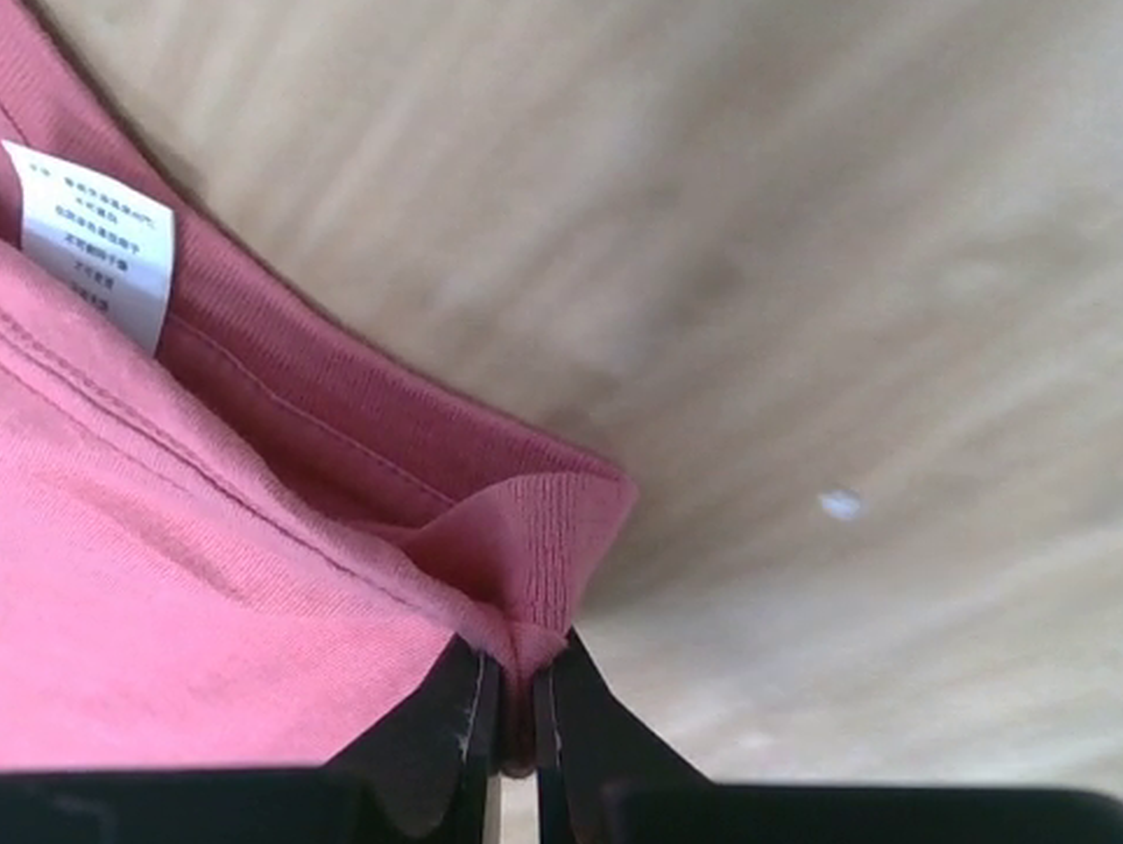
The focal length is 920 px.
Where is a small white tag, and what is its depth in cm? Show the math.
Position in the image: (96, 234)
Edge pixels: (11, 162), (169, 290)
Size in the image = √((169 - 11)² + (290 - 162)²) = 203 px
Actual size ≈ 3.3 cm
Distance = focal length × actual size / size in the image = 920 × 3.3 / 203 = 15.0 cm
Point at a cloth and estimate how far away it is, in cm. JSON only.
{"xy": [80, 551], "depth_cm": 19.4}
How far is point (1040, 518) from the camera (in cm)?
11.5
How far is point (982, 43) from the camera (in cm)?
9.1
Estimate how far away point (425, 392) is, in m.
0.140
